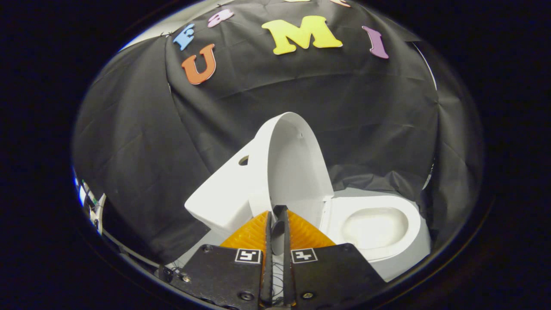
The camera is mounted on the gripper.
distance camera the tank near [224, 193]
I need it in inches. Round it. 9 inches, roughly.
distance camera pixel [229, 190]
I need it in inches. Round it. 9 inches, roughly.
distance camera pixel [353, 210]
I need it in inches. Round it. 17 inches, roughly.
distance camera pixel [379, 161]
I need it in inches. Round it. 37 inches, roughly.
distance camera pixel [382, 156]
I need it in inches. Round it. 36 inches, roughly.
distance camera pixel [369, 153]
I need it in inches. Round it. 37 inches, roughly.
